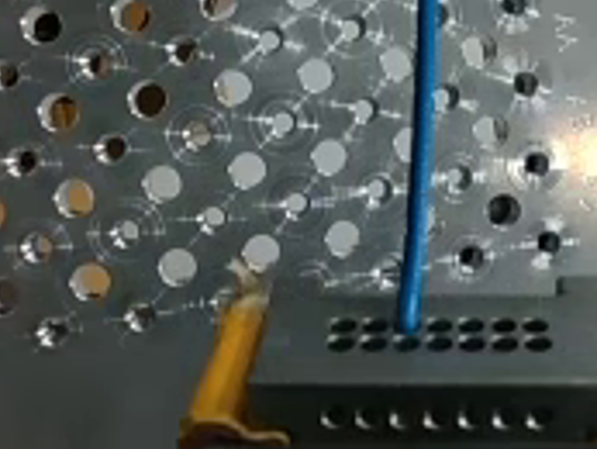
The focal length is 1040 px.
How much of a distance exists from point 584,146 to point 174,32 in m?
0.103

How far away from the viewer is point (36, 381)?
253mm

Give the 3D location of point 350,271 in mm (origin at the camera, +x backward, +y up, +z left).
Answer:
(-253, -11, -13)

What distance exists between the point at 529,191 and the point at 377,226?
0.039 m

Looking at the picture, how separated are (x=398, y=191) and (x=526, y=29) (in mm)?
51

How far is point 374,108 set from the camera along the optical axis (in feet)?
0.818

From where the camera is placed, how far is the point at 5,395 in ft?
0.829

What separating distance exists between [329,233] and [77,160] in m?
0.061

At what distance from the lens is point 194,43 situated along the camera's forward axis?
0.809 feet

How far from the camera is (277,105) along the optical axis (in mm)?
248

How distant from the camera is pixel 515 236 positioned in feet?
0.830

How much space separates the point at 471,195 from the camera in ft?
0.825

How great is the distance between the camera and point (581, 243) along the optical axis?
25.4cm

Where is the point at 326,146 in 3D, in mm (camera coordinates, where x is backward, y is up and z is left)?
(-249, 19, -7)

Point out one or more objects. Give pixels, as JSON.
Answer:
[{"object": "single black connector", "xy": [505, 381]}]
